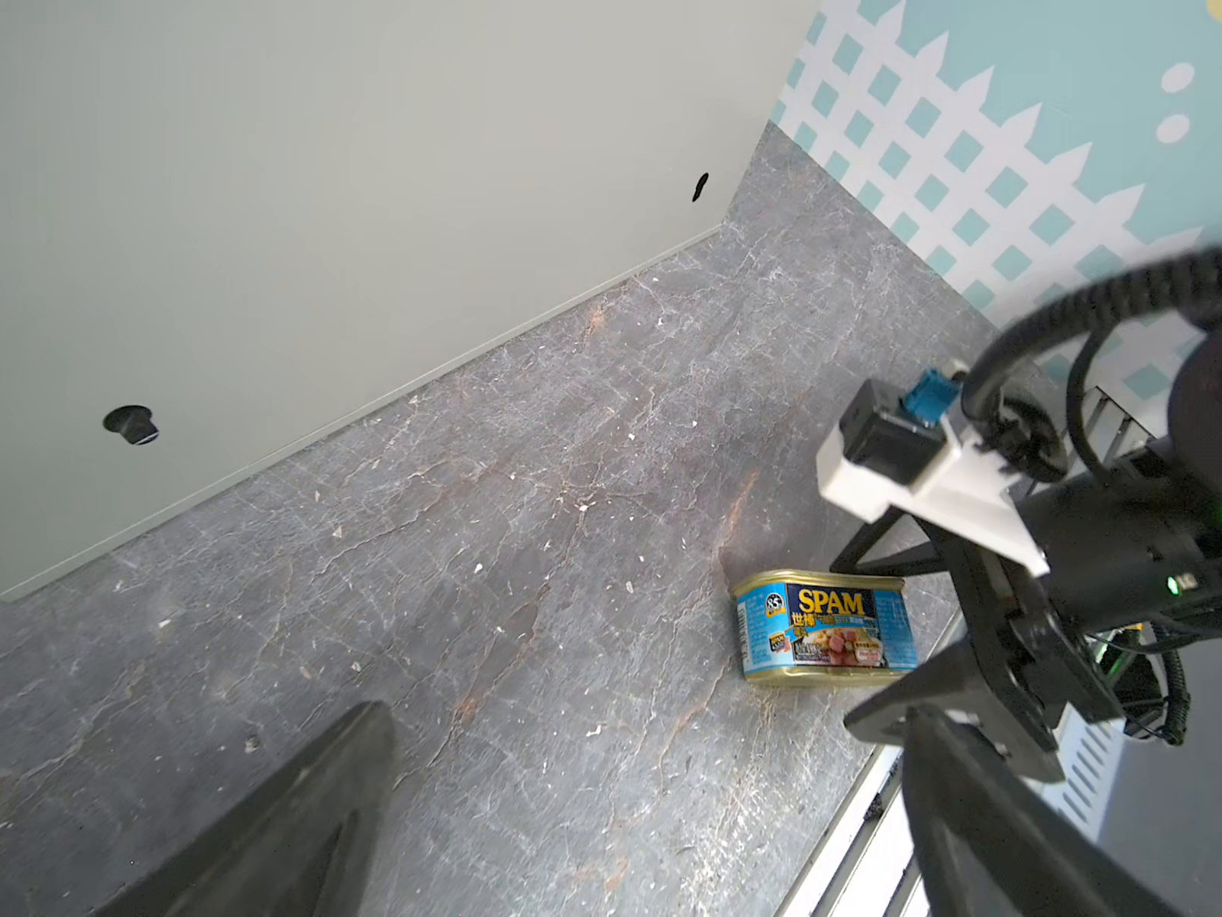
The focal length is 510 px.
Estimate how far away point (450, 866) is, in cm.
22.5
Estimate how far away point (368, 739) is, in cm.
8.7
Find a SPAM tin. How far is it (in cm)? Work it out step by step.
Pixel: (824, 625)
Edges: (739, 624), (911, 631)
Size in pixels = √((911 - 739)² + (631 - 624)²) = 172 px
True size ≈ 9.7 cm
Distance from the camera = focal length · true size / size in pixels = 510 · 9.7 / 172 = 28.8 cm
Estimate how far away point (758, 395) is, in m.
0.421
